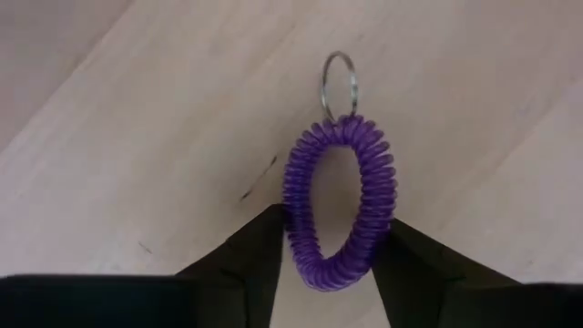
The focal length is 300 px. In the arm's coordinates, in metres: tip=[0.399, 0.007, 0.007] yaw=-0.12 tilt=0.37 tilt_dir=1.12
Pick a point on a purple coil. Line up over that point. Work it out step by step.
Purple coil: pixel (329, 273)
Going straight down, the gripper lands at: (321, 218)
Error right in the picture ≈ -0.002 m
Error up in the picture ≈ -0.012 m
Picture right, in the arm's axes = (cos(yaw), sin(yaw)) = (cos(-0.12), sin(-0.12)) = (0.993, -0.120)
Picture up, in the arm's axes = (-sin(yaw), cos(yaw)) = (0.120, 0.993)
Move = error right × picture right + error up × picture up = -0.002 × (0.993, -0.120) + (-0.012) × (0.120, 0.993) = (-0.003, -0.012) m
Goal = tip + move = (0.399, 0.007) + (-0.003, -0.012) = (0.396, -0.005) m
Length of the move = √((-0.003)² + (-0.012)²) = 0.012 m
Lined up to begin with (within 0.02 m)? 0.012 < 0.02, so yes
